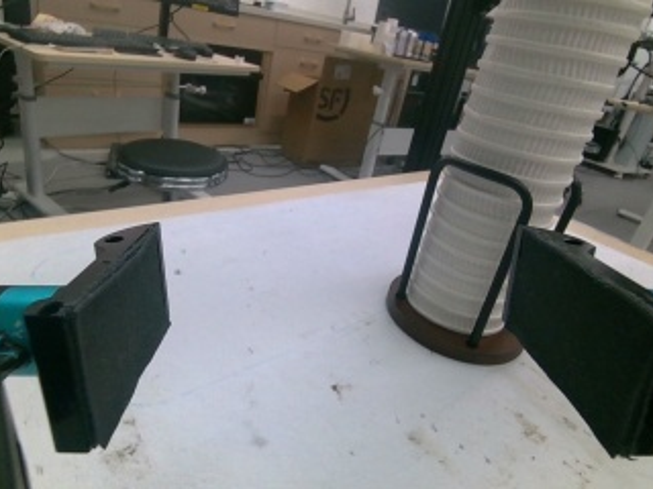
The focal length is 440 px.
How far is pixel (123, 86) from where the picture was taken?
Close to 1.99 meters.
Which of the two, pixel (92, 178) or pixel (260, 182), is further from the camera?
Pixel (260, 182), I'd say.
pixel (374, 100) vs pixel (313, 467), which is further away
It would be pixel (374, 100).
